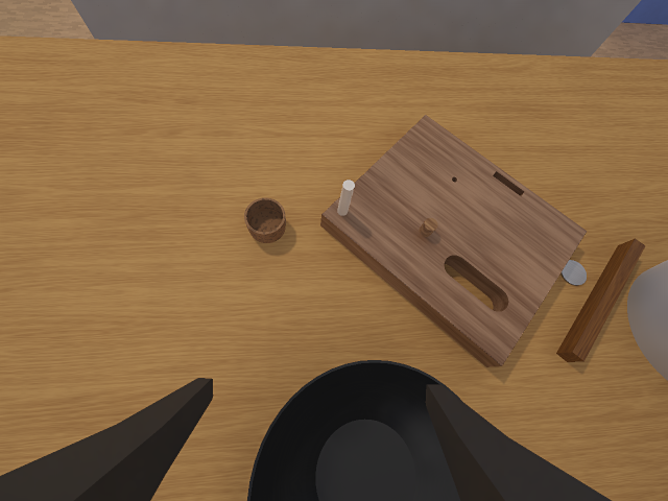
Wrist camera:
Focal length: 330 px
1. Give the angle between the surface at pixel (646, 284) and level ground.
Roughly 82°
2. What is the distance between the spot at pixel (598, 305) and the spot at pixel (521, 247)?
Roughly 3 in
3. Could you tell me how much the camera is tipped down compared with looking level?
Roughly 69°
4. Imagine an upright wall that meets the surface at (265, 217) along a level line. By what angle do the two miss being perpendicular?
Roughly 0°
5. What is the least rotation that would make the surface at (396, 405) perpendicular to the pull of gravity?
Roughly 40°
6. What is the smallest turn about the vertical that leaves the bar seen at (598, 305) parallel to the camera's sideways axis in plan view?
Roughly 49°
